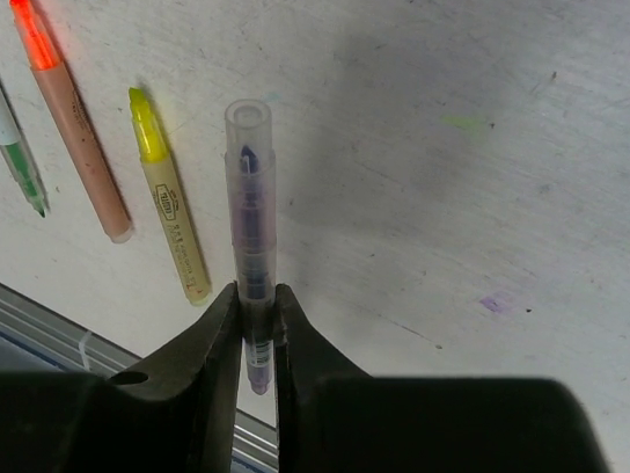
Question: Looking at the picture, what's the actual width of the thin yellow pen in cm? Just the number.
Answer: 1.1

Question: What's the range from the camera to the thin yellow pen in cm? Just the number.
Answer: 16.2

